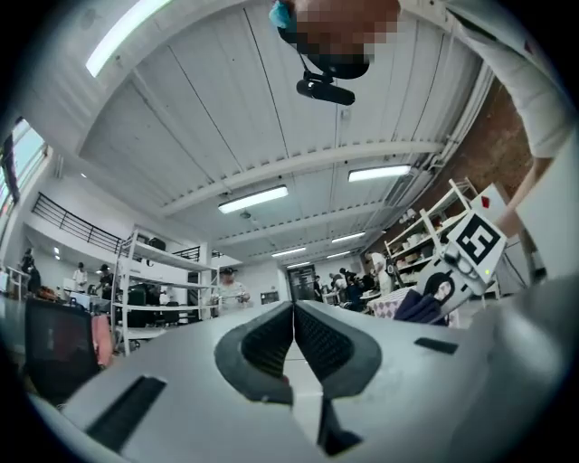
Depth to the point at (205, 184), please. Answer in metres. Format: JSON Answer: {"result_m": 2.03}
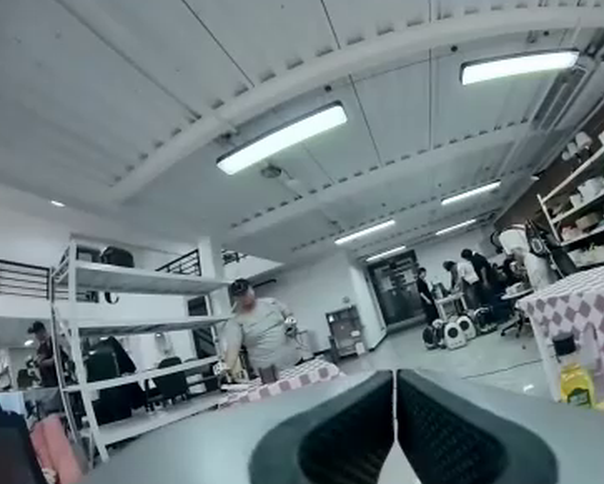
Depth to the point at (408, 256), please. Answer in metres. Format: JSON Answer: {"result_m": 5.68}
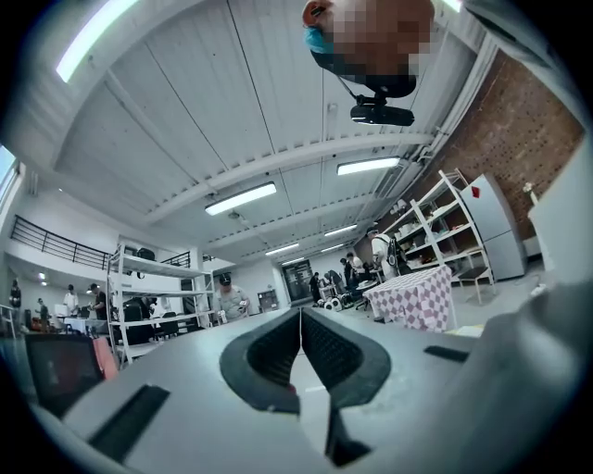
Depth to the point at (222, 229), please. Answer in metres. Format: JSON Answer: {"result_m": 3.32}
